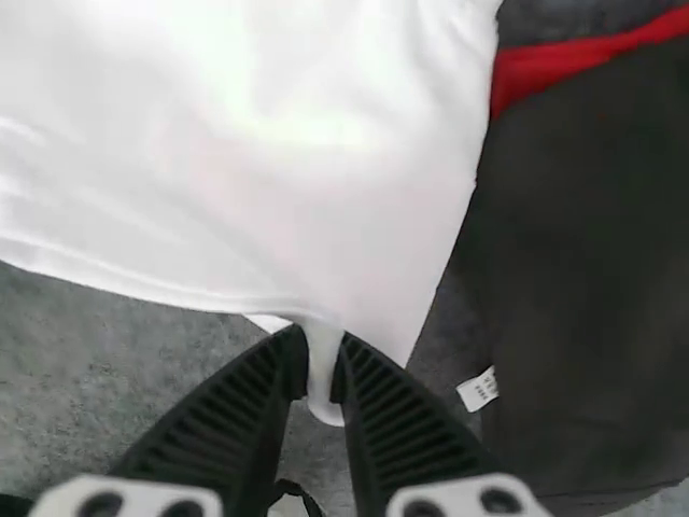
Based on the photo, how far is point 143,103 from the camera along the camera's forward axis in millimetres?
166

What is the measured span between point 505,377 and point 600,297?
0.041 m

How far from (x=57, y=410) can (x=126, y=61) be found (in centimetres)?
17.5

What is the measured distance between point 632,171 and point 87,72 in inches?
7.09

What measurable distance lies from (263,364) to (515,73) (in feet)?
0.410

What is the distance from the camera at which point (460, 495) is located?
0.073 meters

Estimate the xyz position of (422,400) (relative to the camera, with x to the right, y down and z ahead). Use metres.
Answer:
(0.014, 0.030, 0.102)

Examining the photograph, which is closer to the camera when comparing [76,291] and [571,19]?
[571,19]

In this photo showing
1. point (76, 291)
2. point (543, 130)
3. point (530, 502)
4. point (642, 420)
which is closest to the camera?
point (530, 502)

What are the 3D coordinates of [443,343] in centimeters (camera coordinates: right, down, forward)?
(4.1, 3.9, 22.8)

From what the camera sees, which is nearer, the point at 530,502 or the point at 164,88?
the point at 530,502

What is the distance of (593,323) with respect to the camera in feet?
0.535

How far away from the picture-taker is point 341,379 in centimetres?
12.1

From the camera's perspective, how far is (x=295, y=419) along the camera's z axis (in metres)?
0.241

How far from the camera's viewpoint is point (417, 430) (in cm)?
9.4

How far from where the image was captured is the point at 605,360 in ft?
0.551

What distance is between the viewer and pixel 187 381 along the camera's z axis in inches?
9.24

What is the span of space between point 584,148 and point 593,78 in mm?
21

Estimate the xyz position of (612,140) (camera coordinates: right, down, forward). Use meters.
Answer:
(0.078, -0.036, 0.148)

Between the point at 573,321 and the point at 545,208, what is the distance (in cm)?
4.1

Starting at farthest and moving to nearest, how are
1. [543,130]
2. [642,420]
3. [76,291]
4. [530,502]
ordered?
[76,291] > [642,420] > [543,130] > [530,502]

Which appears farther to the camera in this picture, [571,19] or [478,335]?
[478,335]

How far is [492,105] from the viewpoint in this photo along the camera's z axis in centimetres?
16.3
